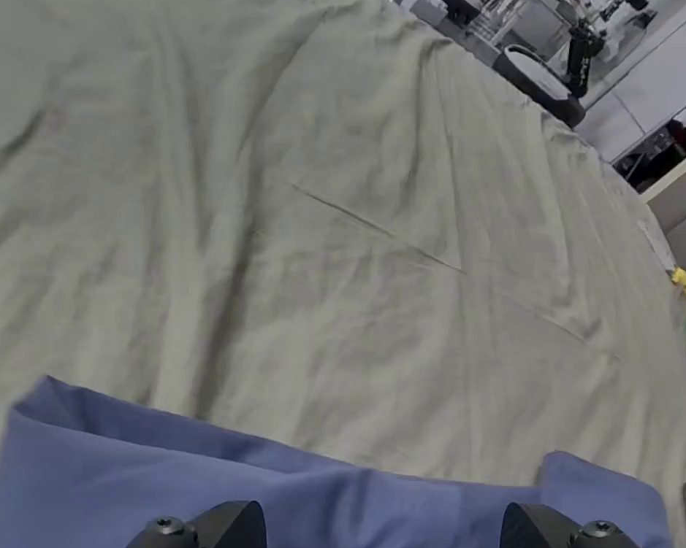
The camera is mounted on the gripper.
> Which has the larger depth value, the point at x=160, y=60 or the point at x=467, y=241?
the point at x=467, y=241
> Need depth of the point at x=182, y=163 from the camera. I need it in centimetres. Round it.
~27 centimeters
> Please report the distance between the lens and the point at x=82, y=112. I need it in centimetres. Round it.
~25 centimeters
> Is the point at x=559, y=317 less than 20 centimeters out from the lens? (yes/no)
no
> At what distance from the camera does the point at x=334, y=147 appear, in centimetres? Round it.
~36 centimeters
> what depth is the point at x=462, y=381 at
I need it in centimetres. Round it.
~28 centimeters
